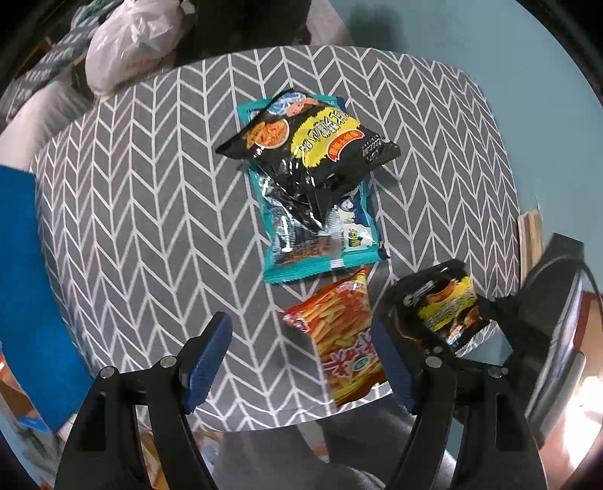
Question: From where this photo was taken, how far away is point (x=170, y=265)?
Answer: The camera is 6.7 in from point (x=170, y=265).

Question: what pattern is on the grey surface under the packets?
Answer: white herringbone / chevron lines

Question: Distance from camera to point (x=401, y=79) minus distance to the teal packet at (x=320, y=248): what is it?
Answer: 1.0 in behind.

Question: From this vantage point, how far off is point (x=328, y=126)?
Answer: Its depth is about 5.4 in.

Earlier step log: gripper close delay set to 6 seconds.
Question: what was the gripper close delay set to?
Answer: 6 seconds

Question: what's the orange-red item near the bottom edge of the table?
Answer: a snack packet

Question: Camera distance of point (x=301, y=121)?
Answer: It's roughly 5.4 in from the lens.

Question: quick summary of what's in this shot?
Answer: A top-down fisheye view of several snack packets on a grey and white patterned tabletop, with dark robot gripper parts reaching in from the bottom and right.

